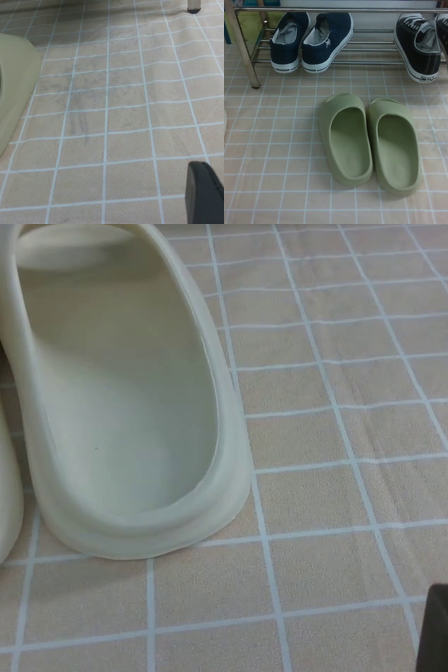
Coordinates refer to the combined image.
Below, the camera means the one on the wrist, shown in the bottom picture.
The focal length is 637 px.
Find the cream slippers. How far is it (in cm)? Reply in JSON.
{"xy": [113, 389], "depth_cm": 31.2}
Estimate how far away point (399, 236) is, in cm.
45.8
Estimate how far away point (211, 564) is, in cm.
25.8
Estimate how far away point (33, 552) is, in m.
0.26
